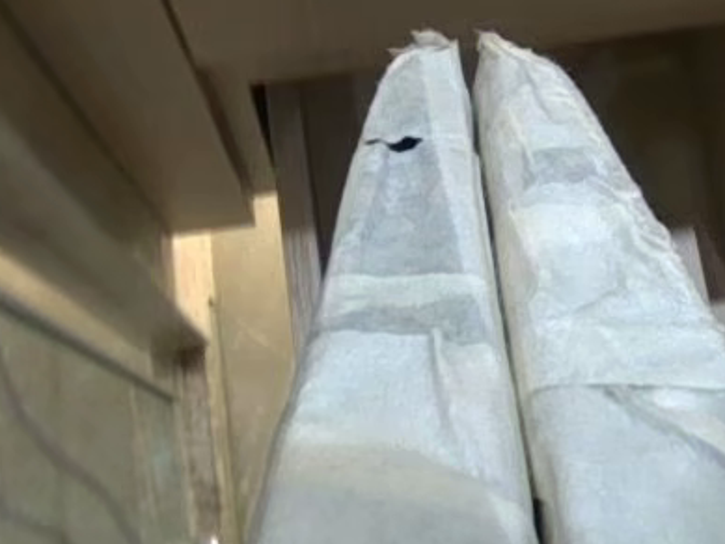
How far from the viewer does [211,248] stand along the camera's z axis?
948 millimetres

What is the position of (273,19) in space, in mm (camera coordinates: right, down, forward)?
(-36, -99, 457)

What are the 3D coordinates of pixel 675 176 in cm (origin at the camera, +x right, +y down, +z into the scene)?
(18.7, -5.8, 71.1)

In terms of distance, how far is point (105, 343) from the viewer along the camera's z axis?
65.7 centimetres

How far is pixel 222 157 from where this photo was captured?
61.7cm

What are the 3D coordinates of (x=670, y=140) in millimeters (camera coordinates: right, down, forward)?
(185, -80, 712)

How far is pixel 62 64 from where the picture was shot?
1.517 feet

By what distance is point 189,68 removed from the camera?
489 millimetres

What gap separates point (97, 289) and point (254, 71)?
17.8cm

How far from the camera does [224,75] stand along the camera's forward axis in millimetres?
515

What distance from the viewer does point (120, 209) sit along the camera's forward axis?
0.591 m

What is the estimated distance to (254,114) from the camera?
22.92 inches

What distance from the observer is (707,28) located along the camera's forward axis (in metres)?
0.662
